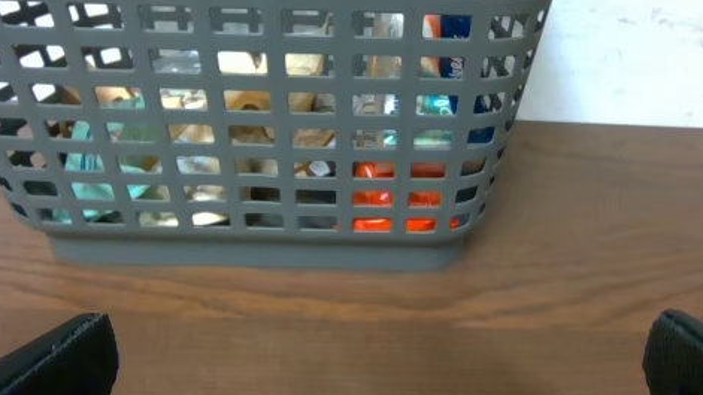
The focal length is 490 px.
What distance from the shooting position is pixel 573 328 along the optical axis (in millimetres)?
320

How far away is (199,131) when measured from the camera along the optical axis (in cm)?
30.0

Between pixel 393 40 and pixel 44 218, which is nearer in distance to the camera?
pixel 393 40

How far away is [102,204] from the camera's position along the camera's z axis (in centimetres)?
33.1

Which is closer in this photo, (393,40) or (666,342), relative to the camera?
(666,342)

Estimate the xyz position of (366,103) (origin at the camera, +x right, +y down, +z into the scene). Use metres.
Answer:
(0.009, -0.054, 0.277)

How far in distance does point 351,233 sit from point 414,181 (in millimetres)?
62

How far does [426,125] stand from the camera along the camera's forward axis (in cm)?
27.9

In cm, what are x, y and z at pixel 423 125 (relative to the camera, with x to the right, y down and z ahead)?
(4.2, -4.2, 27.9)

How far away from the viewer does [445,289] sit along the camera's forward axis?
13.91 inches

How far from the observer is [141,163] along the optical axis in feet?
1.043

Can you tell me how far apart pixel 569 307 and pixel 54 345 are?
0.330 meters

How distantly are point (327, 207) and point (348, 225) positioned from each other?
22mm

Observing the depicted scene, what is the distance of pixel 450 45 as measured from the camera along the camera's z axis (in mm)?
250

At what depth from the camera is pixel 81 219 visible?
1.122 feet

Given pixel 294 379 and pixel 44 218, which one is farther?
pixel 44 218

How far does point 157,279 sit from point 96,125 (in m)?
0.126

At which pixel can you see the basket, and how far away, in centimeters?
(255, 91), 28.5 centimeters
